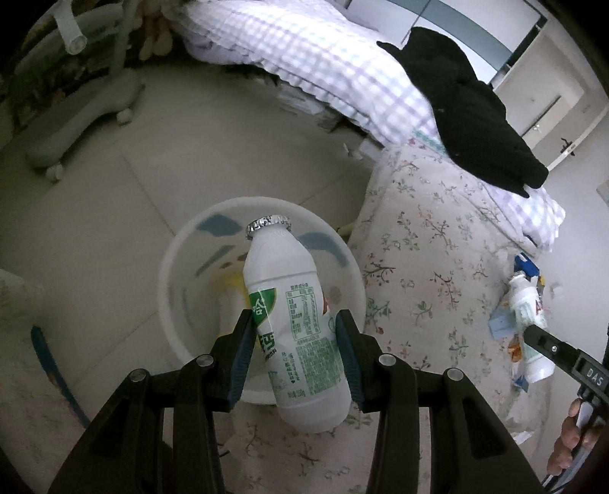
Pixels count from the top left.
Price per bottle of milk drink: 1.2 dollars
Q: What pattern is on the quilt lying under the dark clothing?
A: A checked pattern
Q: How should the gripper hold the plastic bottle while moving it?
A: Grip it around the middle just firmly enough to stop it slipping, without squashing the plastic.
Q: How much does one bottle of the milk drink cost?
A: One bottle costs 1.2 dollars.
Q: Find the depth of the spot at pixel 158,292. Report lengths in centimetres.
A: Roughly 15.3 cm.
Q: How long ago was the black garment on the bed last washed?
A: The photo gives no way to tell when it was last washed.
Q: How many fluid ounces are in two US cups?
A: Two US cups hold 16 US fluid ounces.
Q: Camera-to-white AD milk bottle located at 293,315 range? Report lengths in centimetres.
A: Maybe 10.1 cm.
